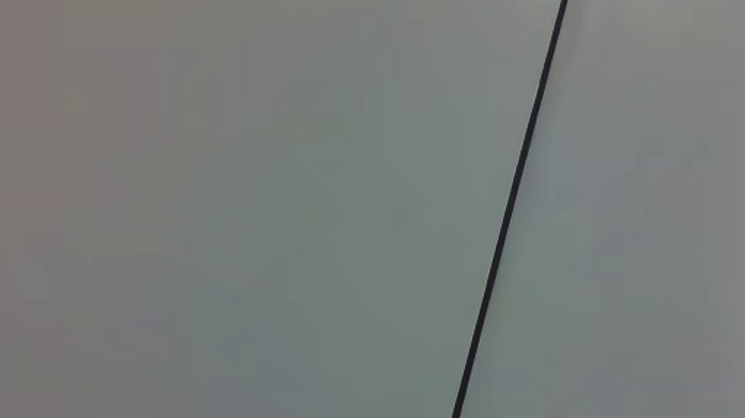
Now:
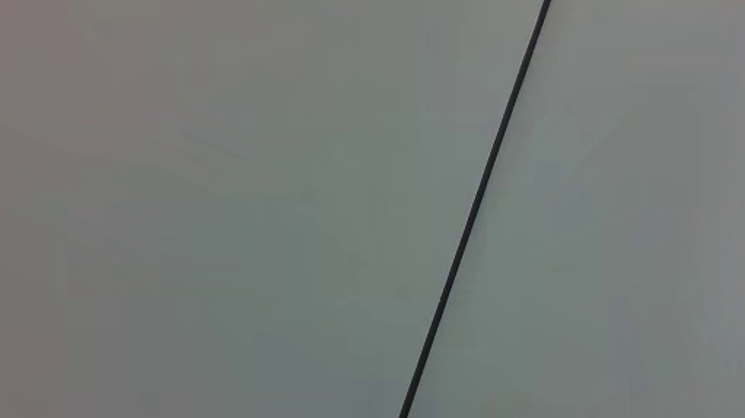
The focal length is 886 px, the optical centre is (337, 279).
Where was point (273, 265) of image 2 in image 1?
[289, 356]
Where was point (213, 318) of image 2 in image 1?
[231, 415]
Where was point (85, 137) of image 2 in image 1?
[92, 239]
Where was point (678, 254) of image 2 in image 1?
[700, 316]
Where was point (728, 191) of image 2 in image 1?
[744, 249]
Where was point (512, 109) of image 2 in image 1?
[518, 180]
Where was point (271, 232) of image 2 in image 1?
[285, 321]
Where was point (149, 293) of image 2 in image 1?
[164, 394]
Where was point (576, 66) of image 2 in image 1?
[578, 133]
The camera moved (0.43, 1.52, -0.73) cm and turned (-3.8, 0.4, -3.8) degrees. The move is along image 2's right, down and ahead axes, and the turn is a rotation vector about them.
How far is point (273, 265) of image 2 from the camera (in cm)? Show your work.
In image 1: (289, 356)
Lens distortion: small
With the camera's turn undone = (289, 356) rotated by (3.8, -0.4, 3.8) degrees = (280, 294)
Disparity in y = 294 − 265 = 29 px
Pixels from centre = 294 − 279 = 15 px
Depth = (focal length × move down − pixels from centre × move ahead) ÷ disparity = (886 × 1.52 − 15 × (-0.73)) ÷ 29 = (1346.72 − (-10.95)) ÷ 29 = 1357.67 ÷ 29 = 46.8 cm
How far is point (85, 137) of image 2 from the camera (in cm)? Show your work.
In image 1: (92, 239)
Lens distortion: small
With the camera's turn undone = (92, 239) rotated by (3.8, -0.4, 3.8) degrees = (89, 163)
Disparity in y = 163 − 137 = 26 px
Pixels from centre = 163 − 279 = -116 px
Depth = (focal length × move down − pixels from centre × move ahead) ÷ disparity = (886 × 1.52 − (-116) × (-0.73)) ÷ 26 = (1346.72 − 84.68) ÷ 26 = 1262.04 ÷ 26 = 48.5 cm
